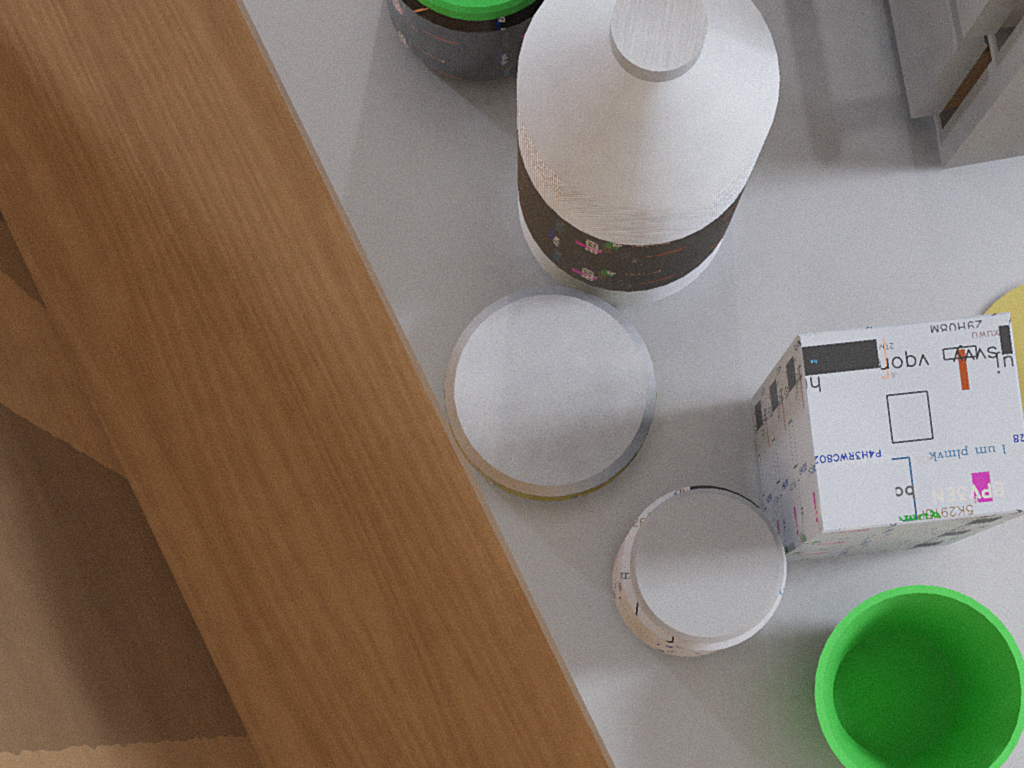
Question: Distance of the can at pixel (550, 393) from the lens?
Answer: 116.5 cm

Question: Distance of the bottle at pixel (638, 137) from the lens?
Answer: 94.3 cm

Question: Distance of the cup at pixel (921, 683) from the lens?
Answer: 118.2 cm

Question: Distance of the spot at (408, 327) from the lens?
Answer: 120.3 cm

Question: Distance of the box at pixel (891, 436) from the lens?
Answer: 99.3 cm

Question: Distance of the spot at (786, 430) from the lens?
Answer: 107.1 cm

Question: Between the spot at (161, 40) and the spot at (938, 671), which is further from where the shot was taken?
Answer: The spot at (161, 40)

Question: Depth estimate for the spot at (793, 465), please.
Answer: 105.9 cm

